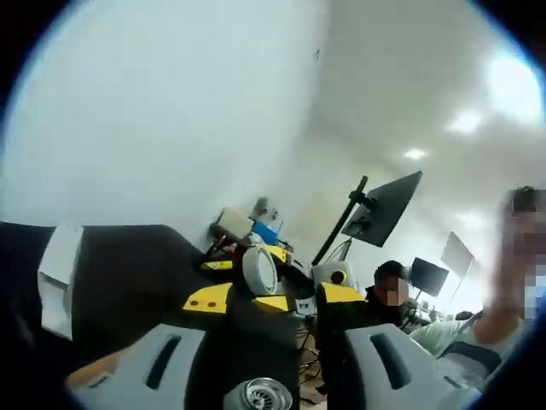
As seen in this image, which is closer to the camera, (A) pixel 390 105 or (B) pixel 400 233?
(A) pixel 390 105

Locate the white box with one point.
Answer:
(58, 273)

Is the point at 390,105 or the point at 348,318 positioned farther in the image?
the point at 390,105

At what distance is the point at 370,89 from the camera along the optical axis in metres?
1.293

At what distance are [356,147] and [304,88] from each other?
4.123 feet

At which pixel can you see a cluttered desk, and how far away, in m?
(247, 234), 1.394 m

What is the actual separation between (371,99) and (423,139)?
71.5 centimetres

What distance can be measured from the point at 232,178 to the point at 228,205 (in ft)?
0.885

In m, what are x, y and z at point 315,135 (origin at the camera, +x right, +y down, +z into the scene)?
(0.513, -0.925, 2.276)

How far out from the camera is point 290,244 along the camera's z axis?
7.438 feet

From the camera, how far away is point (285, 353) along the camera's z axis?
36.9cm

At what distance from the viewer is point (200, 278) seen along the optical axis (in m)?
0.516

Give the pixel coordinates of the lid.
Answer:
(257, 268)

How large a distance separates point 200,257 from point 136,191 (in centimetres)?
34.9

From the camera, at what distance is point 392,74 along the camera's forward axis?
39.28 inches

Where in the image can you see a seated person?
(387, 295)

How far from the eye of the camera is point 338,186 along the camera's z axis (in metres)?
2.255

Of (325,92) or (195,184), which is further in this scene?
(325,92)

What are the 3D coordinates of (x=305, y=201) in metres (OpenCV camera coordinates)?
(0.365, -0.041, 2.279)

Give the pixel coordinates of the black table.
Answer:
[128, 273]

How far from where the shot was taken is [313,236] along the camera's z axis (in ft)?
7.415

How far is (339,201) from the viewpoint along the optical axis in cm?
225.0
